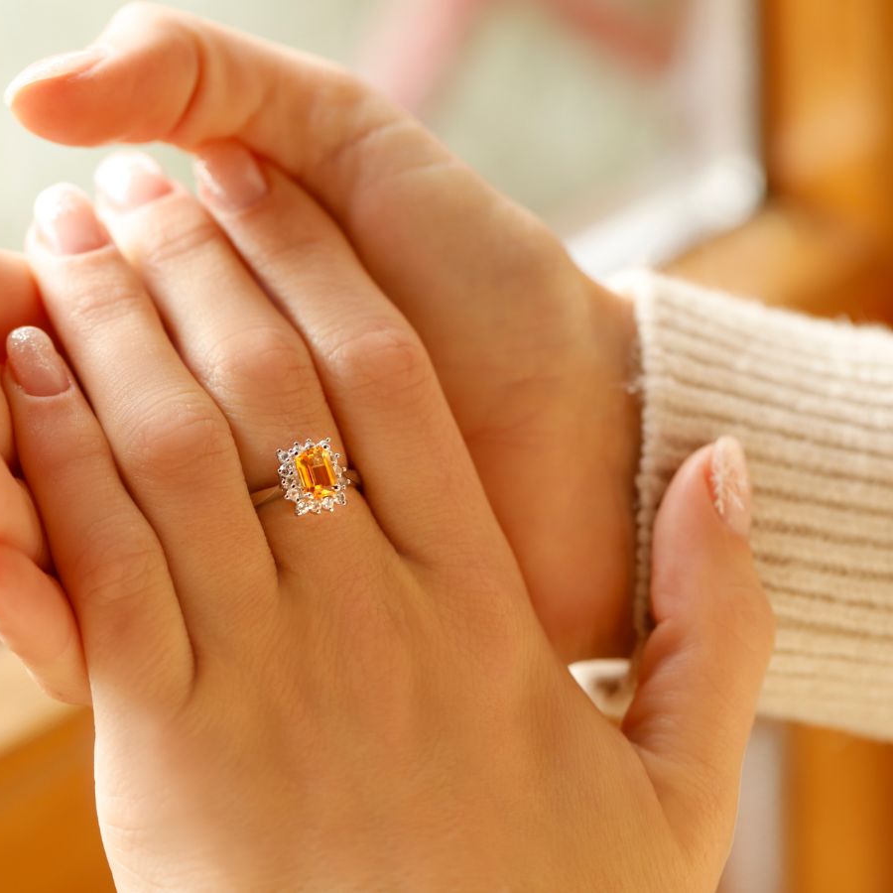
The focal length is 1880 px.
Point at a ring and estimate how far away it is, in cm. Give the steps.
Pixel: (310, 478)
Endpoints: (252, 494), (352, 470)
Apparent span = √((352 - 252)² + (494 - 470)²) = 103 px
True span ≈ 1.8 cm
Distance from the camera = focal length × true span / apparent span = 1880 × 1.8 / 103 = 32.9 cm
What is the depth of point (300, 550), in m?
0.33
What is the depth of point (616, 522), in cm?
37.8
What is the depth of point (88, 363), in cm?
33.0
